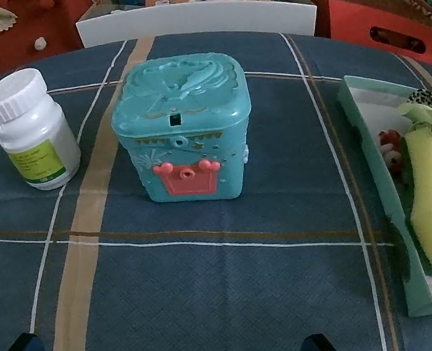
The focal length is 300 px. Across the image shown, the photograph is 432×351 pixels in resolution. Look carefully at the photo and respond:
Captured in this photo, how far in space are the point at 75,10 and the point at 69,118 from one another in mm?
308

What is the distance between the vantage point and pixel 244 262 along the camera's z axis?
7.51 inches

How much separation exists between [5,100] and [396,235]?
0.294m

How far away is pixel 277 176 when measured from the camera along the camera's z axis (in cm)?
23.8

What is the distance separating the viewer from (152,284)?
182 millimetres

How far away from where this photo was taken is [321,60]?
1.227ft

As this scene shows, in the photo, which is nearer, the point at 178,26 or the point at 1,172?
the point at 1,172

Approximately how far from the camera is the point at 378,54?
1.374 feet

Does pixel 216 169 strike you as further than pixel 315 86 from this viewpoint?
No

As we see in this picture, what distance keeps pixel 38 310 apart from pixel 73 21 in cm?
49.3

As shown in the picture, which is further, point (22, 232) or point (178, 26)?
point (178, 26)

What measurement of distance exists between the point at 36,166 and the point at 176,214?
12.3 cm

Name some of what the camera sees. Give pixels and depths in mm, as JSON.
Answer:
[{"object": "pale green tray", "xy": [375, 168], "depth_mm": 225}, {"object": "blue plaid tablecloth", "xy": [197, 304], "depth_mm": 172}, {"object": "teal lidded box", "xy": [184, 125], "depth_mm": 163}, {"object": "white pill bottle", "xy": [32, 130], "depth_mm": 199}]

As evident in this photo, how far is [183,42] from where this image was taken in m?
0.413

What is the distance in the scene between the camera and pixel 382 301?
17.0 centimetres

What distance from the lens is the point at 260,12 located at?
45.8 cm

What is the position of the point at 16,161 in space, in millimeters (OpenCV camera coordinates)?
(-161, -20, 213)

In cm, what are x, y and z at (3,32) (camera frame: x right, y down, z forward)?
(-38.3, -31.1, 43.7)
